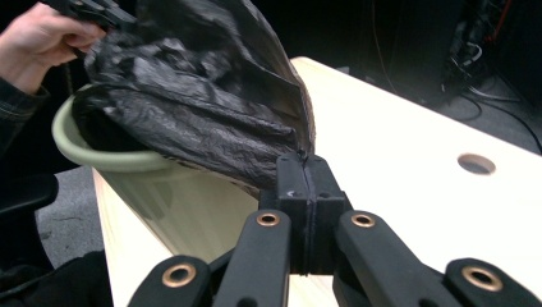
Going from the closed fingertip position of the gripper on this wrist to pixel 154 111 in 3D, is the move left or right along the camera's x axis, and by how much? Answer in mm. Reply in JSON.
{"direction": "left", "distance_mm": 79}

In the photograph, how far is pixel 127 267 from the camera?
1.137 ft

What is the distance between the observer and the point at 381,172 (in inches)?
16.80

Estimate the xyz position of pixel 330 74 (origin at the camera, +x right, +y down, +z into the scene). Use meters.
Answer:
(0.152, -0.200, 0.708)

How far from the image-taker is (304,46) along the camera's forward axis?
1.595 metres

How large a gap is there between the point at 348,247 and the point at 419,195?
0.374 m

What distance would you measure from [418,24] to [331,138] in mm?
1382

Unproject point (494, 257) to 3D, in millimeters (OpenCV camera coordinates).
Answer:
(249, 116, 307)

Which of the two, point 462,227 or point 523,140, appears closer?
point 462,227

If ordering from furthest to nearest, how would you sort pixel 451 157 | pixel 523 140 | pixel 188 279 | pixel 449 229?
1. pixel 523 140
2. pixel 451 157
3. pixel 449 229
4. pixel 188 279

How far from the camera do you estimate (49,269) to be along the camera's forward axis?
1.823 ft

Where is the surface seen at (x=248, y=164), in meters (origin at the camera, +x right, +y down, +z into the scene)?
(-0.012, 0.006, 0.147)

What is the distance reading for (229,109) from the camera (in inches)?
6.41

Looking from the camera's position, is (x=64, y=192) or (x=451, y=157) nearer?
(x=451, y=157)

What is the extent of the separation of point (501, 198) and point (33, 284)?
2.301 ft

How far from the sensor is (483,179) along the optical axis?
395 millimetres

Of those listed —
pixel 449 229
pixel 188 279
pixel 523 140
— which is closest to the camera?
pixel 188 279

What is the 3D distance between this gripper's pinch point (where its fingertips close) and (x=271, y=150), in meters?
0.041

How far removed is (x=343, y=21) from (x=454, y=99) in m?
0.901

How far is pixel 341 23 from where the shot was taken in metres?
1.644

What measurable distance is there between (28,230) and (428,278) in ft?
2.185

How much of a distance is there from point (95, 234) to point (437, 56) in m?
1.953

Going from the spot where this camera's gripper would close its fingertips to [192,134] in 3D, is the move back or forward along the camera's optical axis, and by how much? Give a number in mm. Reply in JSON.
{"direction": "forward", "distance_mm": 48}

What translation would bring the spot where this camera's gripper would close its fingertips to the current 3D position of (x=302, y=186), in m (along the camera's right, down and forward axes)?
(0.001, 0.003, -0.030)

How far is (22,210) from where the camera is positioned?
45.6 centimetres

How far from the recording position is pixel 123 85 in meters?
0.178

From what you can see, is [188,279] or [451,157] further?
[451,157]
